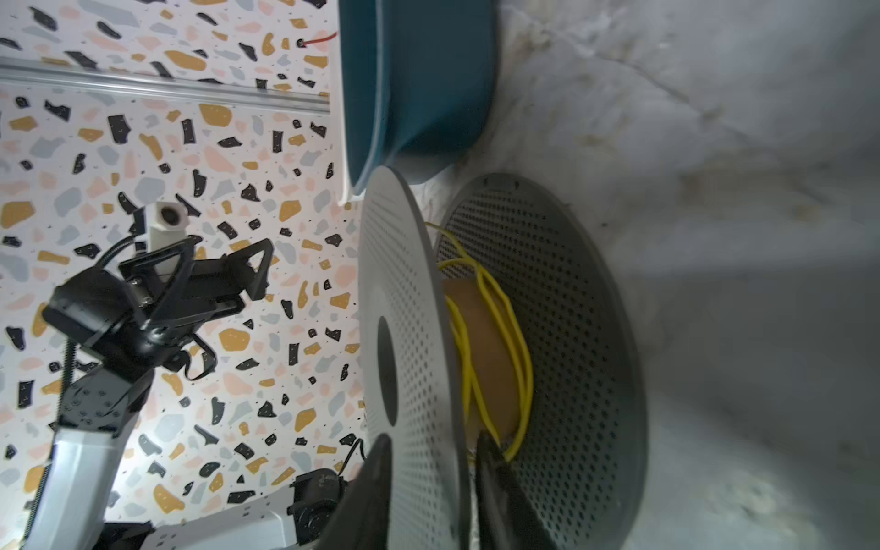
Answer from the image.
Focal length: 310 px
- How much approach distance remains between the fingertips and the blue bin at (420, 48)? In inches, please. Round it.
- 4 inches
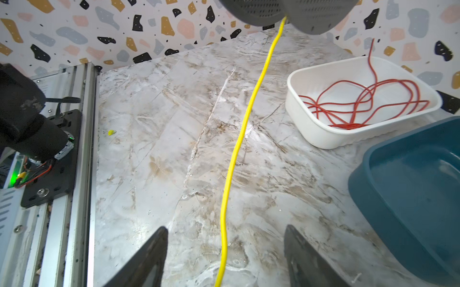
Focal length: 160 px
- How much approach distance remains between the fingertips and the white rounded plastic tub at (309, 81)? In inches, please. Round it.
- 12 inches
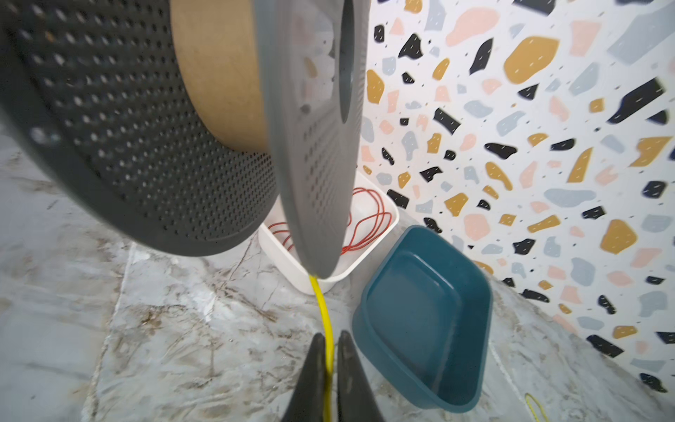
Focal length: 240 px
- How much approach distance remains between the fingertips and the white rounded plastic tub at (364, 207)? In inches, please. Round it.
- 15 inches
